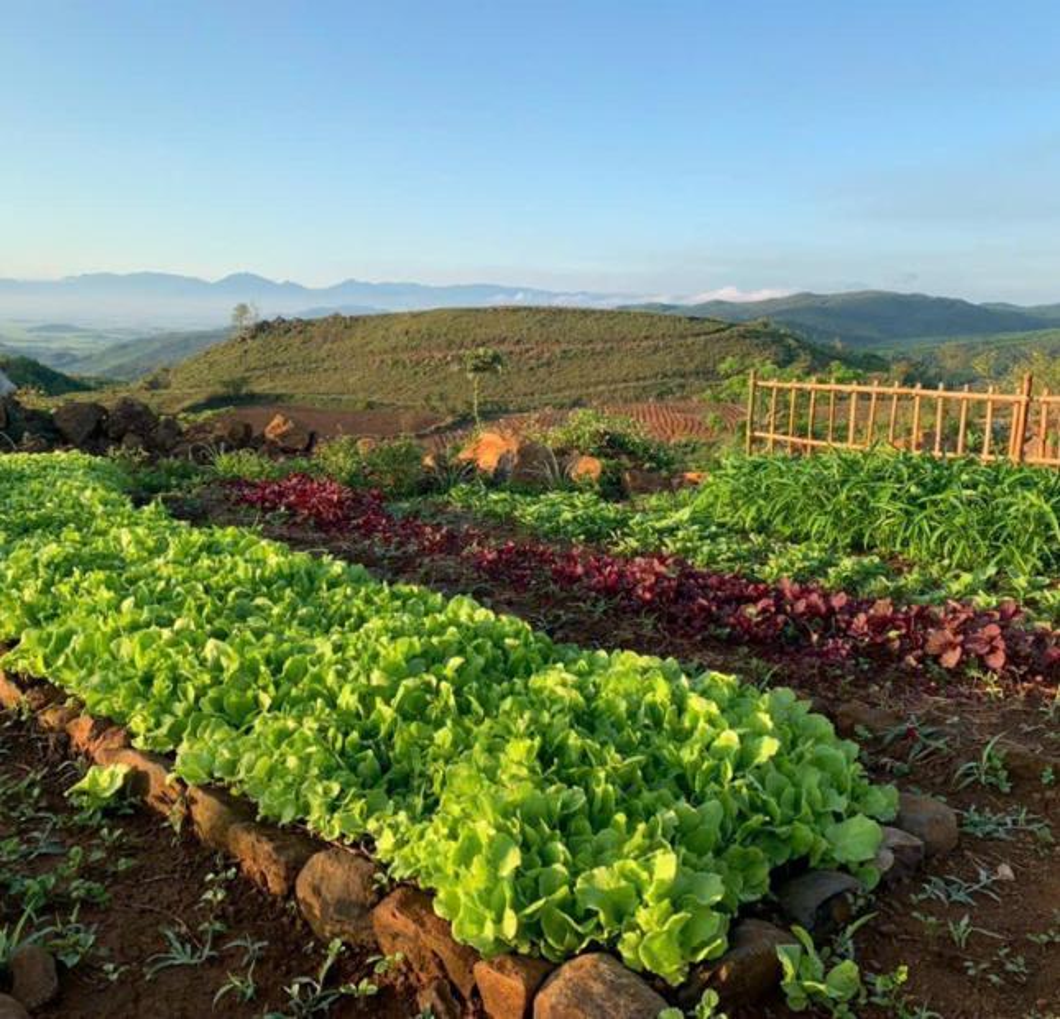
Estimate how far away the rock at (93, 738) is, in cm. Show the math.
Edge pixels: (67, 724), (127, 746)
True span ≈ 22.1 cm
Apparent span = √((127 − 67)² + (746 − 724)²) = 64 px
Focal length ≈ 980 px
Depth = focal length × true span ÷ apparent span = 980 × 22.1 ÷ 64 = 338.4 cm
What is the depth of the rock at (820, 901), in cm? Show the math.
Edge pixels: (777, 895), (860, 895)
True span ≈ 19.5 cm
Apparent span = 860 − 777 = 83 px
Depth = focal length × true span ÷ apparent span = 980 × 19.5 ÷ 83 = 230.2 cm
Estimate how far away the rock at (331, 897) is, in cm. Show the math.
Edge pixels: (336, 847), (336, 939)
True span ≈ 22.2 cm
Apparent span = 939 − 847 = 92 px
Depth = focal length × true span ÷ apparent span = 980 × 22.2 ÷ 92 = 236.5 cm
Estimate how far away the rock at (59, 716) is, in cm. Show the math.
Edge pixels: (37, 714), (79, 714)
True span ≈ 15.3 cm
Apparent span = 79 − 37 = 42 px
Depth = focal length × true span ÷ apparent span = 980 × 15.3 ÷ 42 = 357.0 cm
